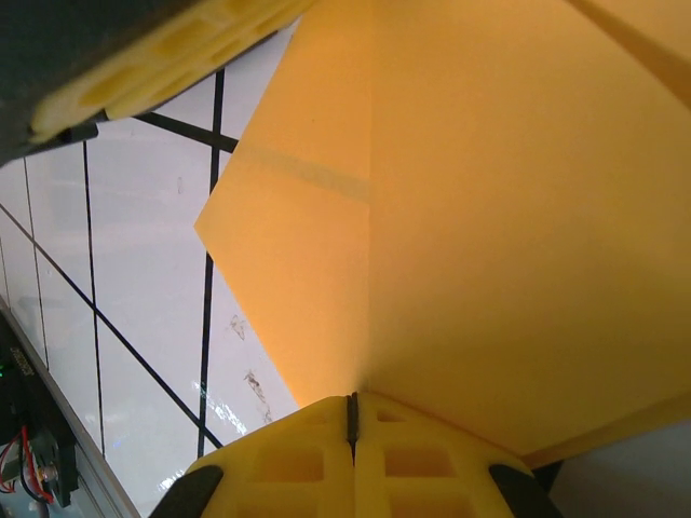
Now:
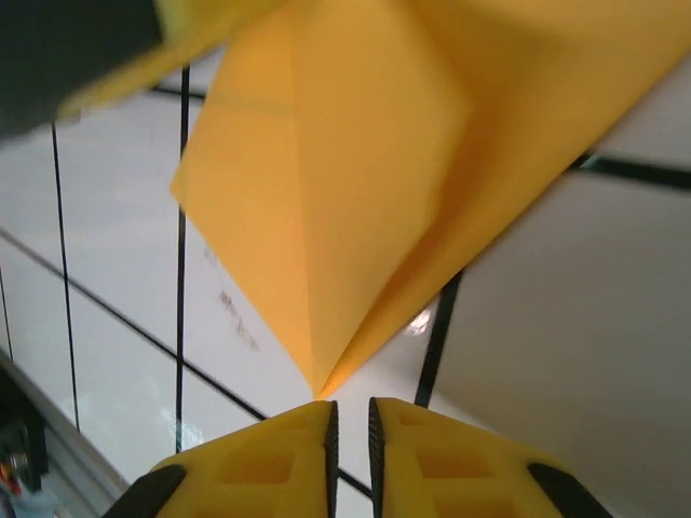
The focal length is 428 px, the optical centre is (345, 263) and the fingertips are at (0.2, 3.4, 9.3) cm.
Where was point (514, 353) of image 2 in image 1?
out of view
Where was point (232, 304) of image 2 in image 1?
[260, 390]
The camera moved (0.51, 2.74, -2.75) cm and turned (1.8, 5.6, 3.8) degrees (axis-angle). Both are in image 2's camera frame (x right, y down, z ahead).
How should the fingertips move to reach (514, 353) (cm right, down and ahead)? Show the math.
Match in image 1: out of view, so can't triangulate
Depth by eye ≈ 9.1 cm
Right of the camera = (x - centre x) × depth / focal length = (514 - 345) × 9.1 / 428 = 3.6 cm
Down from the camera = (y - centre y) × depth / focal length = (353 - 263) × 9.1 / 428 = 1.9 cm
Offset = (right, down, depth) - fingertips = (3.6, 1.9, 9.1) - (0.2, 3.4, 9.3) = (3.4, -1.5, -0.2) cm
Between the fingers? maybe
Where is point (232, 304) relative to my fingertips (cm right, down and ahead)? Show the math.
Match in image 1: (260, 390)
Lens distortion: small
With the camera's turn undone = (260, 390) rotated by (-1.8, -5.6, -3.8) degrees = (224, 415)
Parallax in y = 415 - 304 = 111 px
Pixels from centre = 415 - 263 = 152 px
Depth = (focal length × move down - pixels from centre × move ahead) / parallax = (428 × 2.74 - 152 × (-2.75)) / 111 = (1172.72 - (-418)) / 111 = 1590.72 / 111 = 14.3 cm
Right of the camera = (x - centre x) × depth / focal length = (232 - 345) × 14.3 / 428 = -3.8 cm
Down from the camera = (y - centre y) × depth / focal length = (304 - 263) × 14.3 / 428 = 1.4 cm
Offset = (right, down, depth) - fingertips = (-3.8, 1.4, 14.3) - (0.2, 3.4, 9.3) = (-4.0, -2.0, 5.0) cm
Between the fingers? no
